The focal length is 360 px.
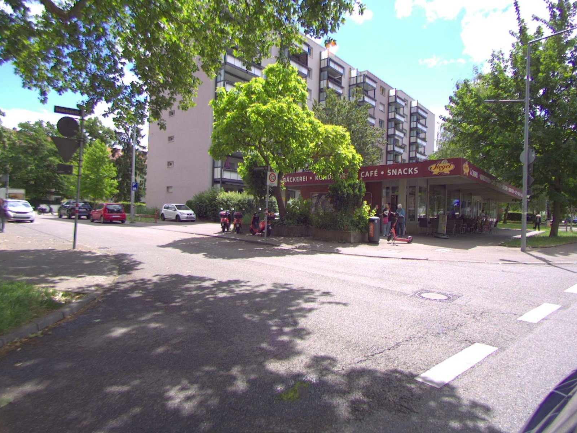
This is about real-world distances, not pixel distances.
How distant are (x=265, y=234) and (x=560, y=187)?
17728 mm

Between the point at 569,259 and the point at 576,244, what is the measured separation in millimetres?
5512

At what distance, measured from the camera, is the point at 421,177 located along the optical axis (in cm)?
2062

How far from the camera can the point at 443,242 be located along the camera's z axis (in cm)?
1568

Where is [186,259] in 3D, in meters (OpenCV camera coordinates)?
(-2.86, 1.17, 9.90)

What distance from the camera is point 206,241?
14.5 meters

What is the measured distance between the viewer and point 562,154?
1814cm

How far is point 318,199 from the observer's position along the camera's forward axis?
24741mm

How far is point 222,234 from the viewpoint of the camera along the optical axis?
56.8 feet

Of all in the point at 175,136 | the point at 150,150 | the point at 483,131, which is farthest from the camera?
the point at 150,150

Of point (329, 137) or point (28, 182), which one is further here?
point (28, 182)

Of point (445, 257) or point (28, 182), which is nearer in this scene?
point (445, 257)

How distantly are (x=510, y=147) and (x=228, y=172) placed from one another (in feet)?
77.1

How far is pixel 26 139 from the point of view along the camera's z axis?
53739 mm

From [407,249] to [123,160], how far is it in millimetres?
69638

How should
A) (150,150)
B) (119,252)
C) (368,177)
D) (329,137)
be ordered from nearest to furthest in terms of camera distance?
(119,252), (329,137), (368,177), (150,150)

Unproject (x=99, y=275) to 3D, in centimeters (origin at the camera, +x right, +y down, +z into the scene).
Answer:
(-403, 121, 750)

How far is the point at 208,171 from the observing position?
3518cm

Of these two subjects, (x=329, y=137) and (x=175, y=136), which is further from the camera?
(x=175, y=136)

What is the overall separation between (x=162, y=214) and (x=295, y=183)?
13922 millimetres

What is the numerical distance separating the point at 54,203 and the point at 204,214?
1643 inches

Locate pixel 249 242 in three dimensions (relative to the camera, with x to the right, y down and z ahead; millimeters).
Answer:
(-1638, 1049, 14886)

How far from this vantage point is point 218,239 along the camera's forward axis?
50.6 feet
